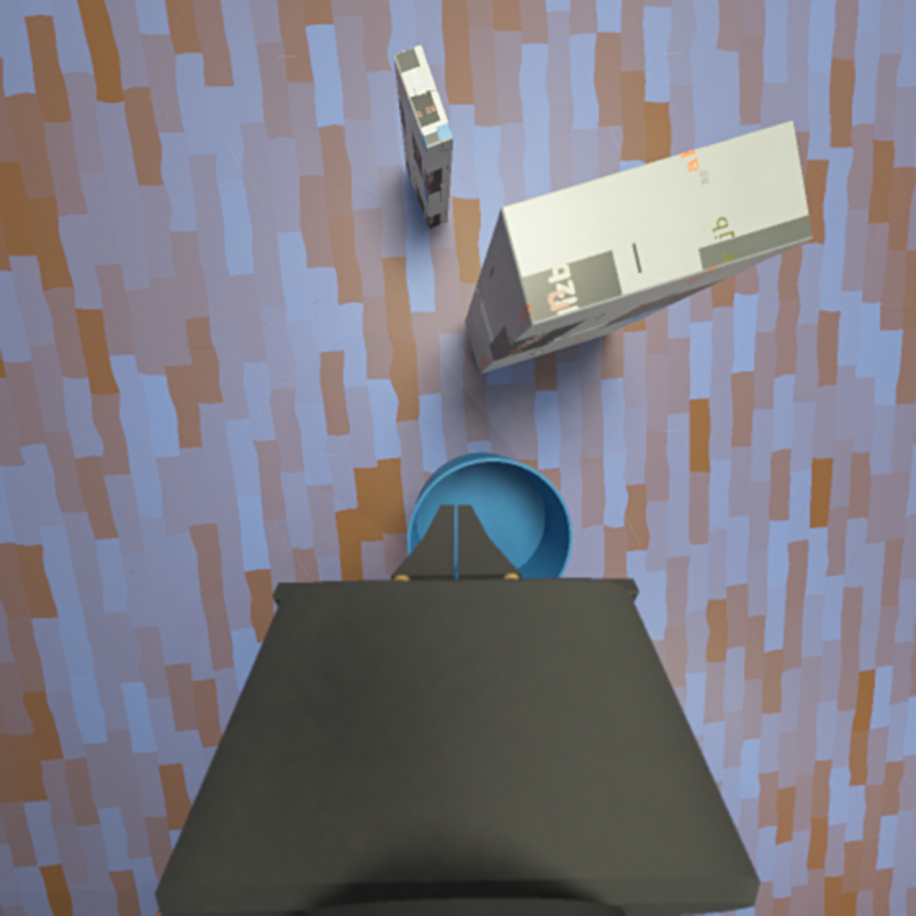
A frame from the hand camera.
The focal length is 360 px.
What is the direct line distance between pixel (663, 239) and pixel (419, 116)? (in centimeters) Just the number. 16.6
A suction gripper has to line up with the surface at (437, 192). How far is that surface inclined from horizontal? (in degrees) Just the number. 90
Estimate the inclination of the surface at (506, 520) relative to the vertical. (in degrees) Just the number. 90
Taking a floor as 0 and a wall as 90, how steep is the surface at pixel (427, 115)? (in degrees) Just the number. 1
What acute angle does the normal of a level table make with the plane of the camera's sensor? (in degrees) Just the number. 82
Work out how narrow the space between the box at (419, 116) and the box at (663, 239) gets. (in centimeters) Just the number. 8.1
